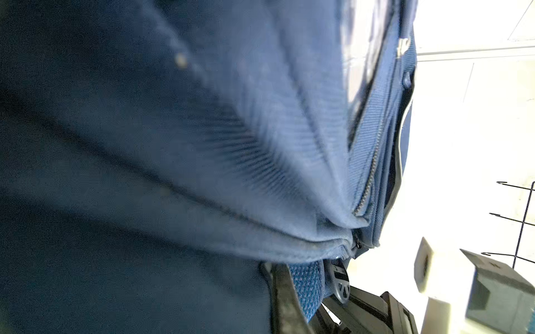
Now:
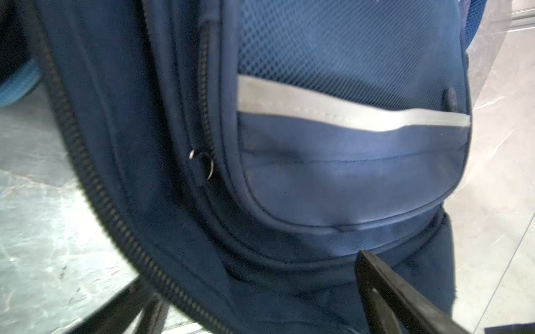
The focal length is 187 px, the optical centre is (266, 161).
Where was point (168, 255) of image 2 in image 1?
moved
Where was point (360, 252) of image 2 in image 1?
moved
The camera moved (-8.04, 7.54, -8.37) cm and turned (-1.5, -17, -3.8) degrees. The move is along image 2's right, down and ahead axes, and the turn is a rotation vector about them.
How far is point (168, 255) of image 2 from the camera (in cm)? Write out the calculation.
Match in image 1: it moved, so can't triangulate
Depth by eye ≈ 6.9 cm
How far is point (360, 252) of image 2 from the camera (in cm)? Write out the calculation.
Match in image 1: it moved, so can't triangulate
Depth by eye ≈ 9.2 cm
